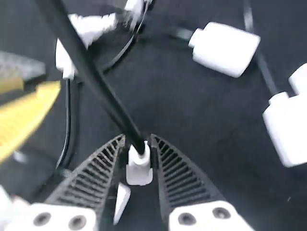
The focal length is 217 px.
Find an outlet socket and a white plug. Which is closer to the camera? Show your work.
Outlet socket: pixel (223, 48), depth ≈ 19.4 cm
White plug: pixel (139, 172), depth ≈ 11.8 cm
Comparison: 11.8 < 19.4
Answer: white plug
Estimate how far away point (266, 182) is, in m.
0.18
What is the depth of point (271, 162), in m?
0.18
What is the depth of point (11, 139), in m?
0.11
